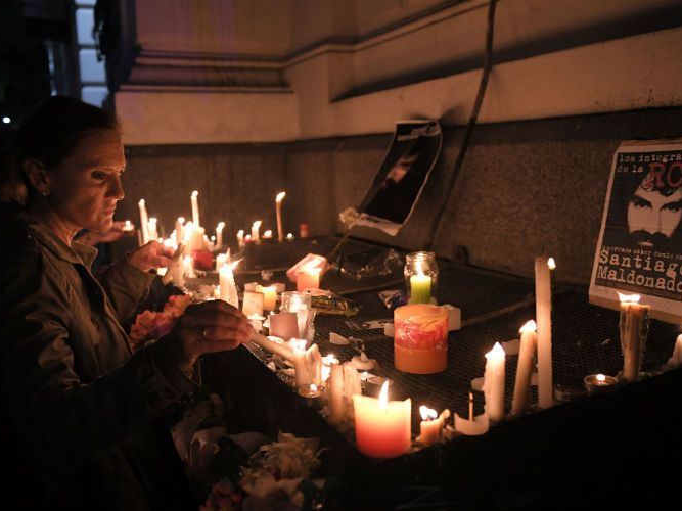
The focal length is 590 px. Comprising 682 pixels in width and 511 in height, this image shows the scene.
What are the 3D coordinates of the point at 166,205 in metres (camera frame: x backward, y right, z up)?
(-6.45, -1.90, 0.54)

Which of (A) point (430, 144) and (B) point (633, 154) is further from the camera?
(A) point (430, 144)

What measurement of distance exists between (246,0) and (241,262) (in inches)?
143

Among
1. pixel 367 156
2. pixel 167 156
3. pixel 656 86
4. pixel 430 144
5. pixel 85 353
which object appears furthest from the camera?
pixel 167 156

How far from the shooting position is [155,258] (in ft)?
10.8

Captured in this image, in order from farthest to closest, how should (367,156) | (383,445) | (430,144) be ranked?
(367,156)
(430,144)
(383,445)

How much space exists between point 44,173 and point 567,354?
86.2 inches

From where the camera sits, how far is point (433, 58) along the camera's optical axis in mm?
4884

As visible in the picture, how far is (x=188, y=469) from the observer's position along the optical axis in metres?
2.43

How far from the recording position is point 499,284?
3.74 metres

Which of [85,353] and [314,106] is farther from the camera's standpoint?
[314,106]

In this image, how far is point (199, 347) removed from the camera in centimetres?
170

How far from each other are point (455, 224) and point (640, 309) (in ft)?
7.88

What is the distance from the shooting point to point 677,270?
273cm

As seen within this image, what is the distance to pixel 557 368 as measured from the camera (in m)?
2.33

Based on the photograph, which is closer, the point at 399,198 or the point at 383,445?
the point at 383,445

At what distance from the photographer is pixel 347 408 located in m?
1.85

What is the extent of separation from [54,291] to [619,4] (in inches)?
128

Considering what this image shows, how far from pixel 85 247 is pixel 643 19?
3.10 meters

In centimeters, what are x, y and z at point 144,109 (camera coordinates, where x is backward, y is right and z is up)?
(-622, -206, 153)

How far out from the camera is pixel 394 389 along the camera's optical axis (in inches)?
85.8

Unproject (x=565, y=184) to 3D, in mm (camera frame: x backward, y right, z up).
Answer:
(-3507, 1330, 420)

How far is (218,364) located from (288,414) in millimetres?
1136
